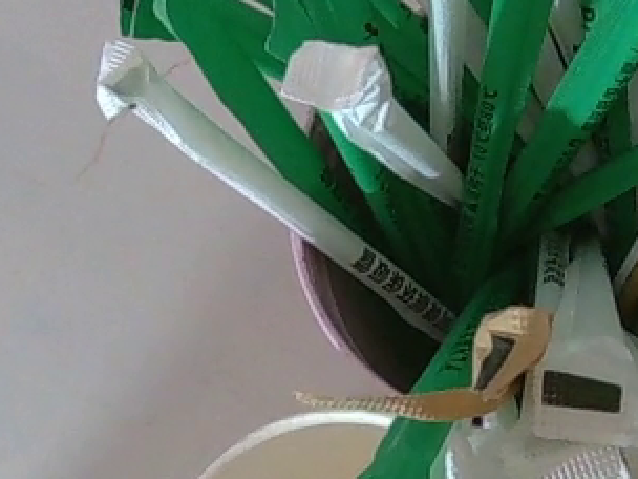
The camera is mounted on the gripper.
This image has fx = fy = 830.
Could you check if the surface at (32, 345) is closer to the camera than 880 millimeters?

Yes

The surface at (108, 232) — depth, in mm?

Around 402 millimeters

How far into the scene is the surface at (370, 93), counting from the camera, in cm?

Around 12.5 centimeters

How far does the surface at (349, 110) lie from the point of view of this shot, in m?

Around 0.127 meters

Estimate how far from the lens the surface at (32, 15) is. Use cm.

Around 45.9 centimeters

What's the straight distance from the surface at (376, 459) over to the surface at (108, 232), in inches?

Around 11.9 inches

